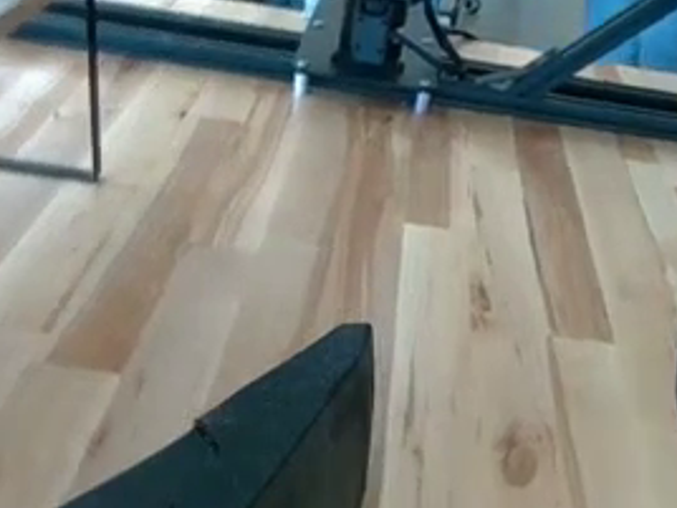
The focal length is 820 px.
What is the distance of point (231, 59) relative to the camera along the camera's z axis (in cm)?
74.1

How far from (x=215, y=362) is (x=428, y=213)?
0.205m

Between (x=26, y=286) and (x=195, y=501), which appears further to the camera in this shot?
(x=26, y=286)

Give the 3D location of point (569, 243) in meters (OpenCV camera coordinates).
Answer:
(0.165, -0.007, 0.564)

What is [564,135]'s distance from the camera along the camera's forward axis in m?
0.711

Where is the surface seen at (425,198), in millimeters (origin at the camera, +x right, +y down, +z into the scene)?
(65, -41, 595)

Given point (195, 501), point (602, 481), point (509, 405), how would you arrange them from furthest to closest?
point (509, 405), point (602, 481), point (195, 501)

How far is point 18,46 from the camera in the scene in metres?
0.737

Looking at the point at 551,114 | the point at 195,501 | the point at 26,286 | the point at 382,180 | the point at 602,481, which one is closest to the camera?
the point at 195,501

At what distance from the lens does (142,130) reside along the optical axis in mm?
641

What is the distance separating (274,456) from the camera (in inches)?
2.77

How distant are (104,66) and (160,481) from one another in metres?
0.703

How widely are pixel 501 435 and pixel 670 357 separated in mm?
134

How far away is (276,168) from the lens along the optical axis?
61.4cm

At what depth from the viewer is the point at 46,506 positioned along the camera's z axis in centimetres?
36.6

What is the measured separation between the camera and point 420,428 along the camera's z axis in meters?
0.414

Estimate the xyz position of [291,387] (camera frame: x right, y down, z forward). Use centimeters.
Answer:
(-0.4, 1.4, 8.6)

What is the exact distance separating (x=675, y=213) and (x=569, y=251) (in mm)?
123

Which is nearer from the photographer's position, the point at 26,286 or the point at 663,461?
the point at 663,461

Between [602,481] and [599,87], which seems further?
[599,87]

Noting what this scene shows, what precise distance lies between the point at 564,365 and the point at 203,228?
242mm

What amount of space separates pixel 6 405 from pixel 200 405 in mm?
87

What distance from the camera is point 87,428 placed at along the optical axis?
402mm
